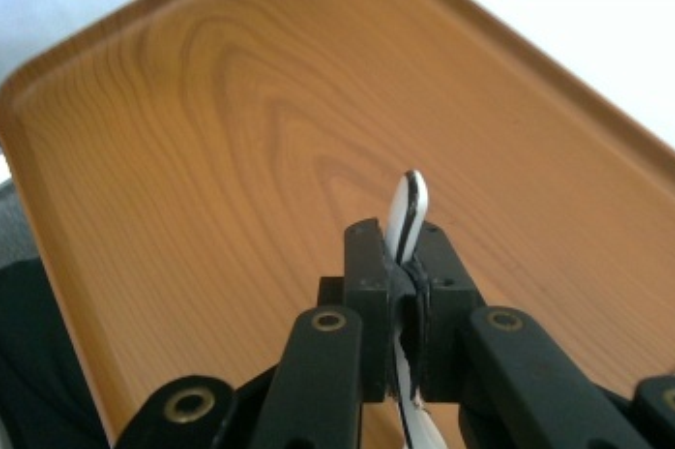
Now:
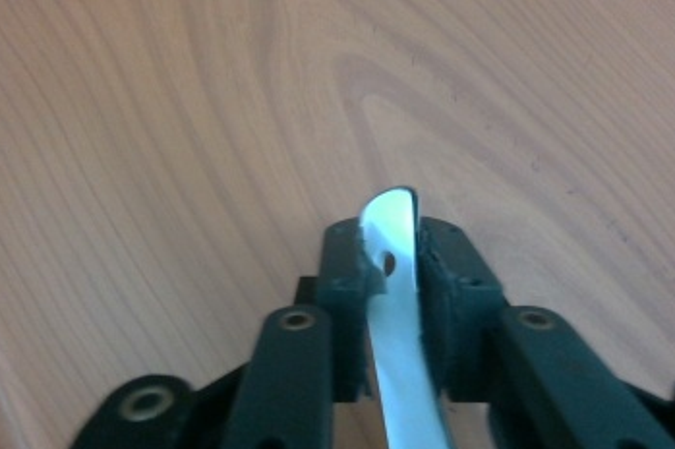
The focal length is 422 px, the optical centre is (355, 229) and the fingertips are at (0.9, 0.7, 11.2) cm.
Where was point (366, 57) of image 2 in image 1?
[331, 155]
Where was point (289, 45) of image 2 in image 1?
[287, 152]
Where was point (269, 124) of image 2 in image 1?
[276, 197]
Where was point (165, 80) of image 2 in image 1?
[216, 176]
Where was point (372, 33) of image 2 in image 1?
[334, 142]
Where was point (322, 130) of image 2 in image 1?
[306, 198]
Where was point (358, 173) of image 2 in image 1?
[328, 222]
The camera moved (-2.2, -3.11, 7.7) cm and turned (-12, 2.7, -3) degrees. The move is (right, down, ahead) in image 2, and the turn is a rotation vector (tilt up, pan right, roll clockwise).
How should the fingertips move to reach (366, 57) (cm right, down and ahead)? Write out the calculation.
Same point in image 1: (331, 155)
Lens distortion: small
With the camera's turn undone = (331, 155) rotated by (12, -2.7, 3) degrees = (315, 57)
Disparity in x = 315 - 366 = -51 px
Pixels from centre = 315 - 355 = -40 px
Depth = (focal length * move right - pixels from centre * move ahead) / disparity = (422 * (-2.2) - (-40) * 7.7) / (-51) = (-928.4 - (-308)) / (-51) = -620.4 / (-51) = 12.2 cm
Right of the camera = (x - centre x) * depth / focal length = (366 - 355) * 12.2 / 422 = 0.3 cm
Down from the camera = (y - centre y) * depth / focal length = (57 - 229) * 12.2 / 422 = -5.0 cm
From the fingertips = (right, down, depth) - fingertips = (0.3, -5.0, 12.2) - (0.9, 0.7, 11.2) = (-0.6, -5.7, 1.0) cm
Between the fingers? no
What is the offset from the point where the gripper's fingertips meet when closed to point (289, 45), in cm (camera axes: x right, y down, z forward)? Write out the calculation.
Same point in image 1: (287, 152)
Lens distortion: small
With the camera's turn undone = (287, 152) rotated by (12, -2.7, 3) degrees = (268, 50)
Disparity in x = 268 - 289 = -21 px
Pixels from centre = 268 - 355 = -87 px
Depth = (focal length * move right - pixels from centre * move ahead) / disparity = (422 * (-2.2) - (-87) * 7.7) / (-21) = (-928.4 - (-669.9)) / (-21) = -258.5 / (-21) = 12.3 cm
Right of the camera = (x - centre x) * depth / focal length = (289 - 355) * 12.3 / 422 = -1.9 cm
Down from the camera = (y - centre y) * depth / focal length = (45 - 229) * 12.3 / 422 = -5.4 cm
From the fingertips = (right, down, depth) - fingertips = (-1.9, -5.4, 12.3) - (0.9, 0.7, 11.2) = (-2.8, -6.1, 1.1) cm
Between the fingers? no
